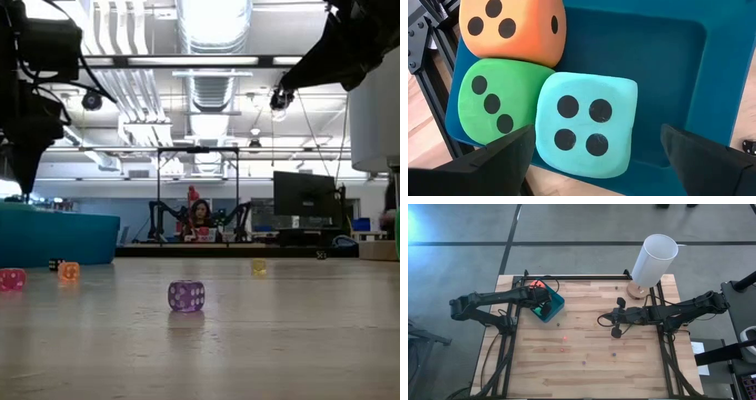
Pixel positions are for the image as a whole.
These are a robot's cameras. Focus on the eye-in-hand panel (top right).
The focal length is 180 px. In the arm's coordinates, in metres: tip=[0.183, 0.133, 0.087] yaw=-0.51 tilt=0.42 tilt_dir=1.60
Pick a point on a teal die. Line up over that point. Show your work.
Teal die: pixel (585, 125)
Where the gripper would land: (603, 126)
Gap right in the picture ≈ -0.013 m
Gap up in the picture ≈ 0.001 m
Picture right, in the arm's axes = (cos(yaw), sin(yaw)) = (cos(-0.51), sin(-0.51)) = (0.873, -0.488)
Picture up, in the arm's axes = (-sin(yaw), cos(yaw)) = (0.488, 0.873)
Move = gap right * picture right + gap up * picture up = -0.013 * (0.873, -0.488) + 0.001 * (0.488, 0.873) = (-0.011, 0.007) m
Goal = tip + move = (0.183, 0.133) + (-0.011, 0.007) = (0.172, 0.140) m
Length of the move = sqrt((-0.011)^2 + 0.007^2) = 0.013 m
Lined up before moving (within 0.02 m)? 0.013 < 0.02, so yes
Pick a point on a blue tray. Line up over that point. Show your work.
Blue tray: pixel (669, 64)
Where the gripper would land: (603, 126)
Gap right in the picture ≈ 0.063 m
Gap up in the picture ≈ 0.057 m
Picture right, in the arm's axes = (cos(yaw), sin(yaw)) = (cos(-0.51), sin(-0.51)) = (0.873, -0.488)
Picture up, in the arm's axes = (-sin(yaw), cos(yaw)) = (0.488, 0.873)
Move = gap right * picture right + gap up * picture up = 0.063 * (0.873, -0.488) + 0.057 * (0.488, 0.873) = (0.083, 0.019) m
Goal = tip + move = (0.183, 0.133) + (0.083, 0.019) = (0.266, 0.152) m
Length of the move = sqrt(0.083^2 + 0.019^2) = 0.085 m
Lined up before moving (within 0.02 m)? 0.085 >= 0.02, so no
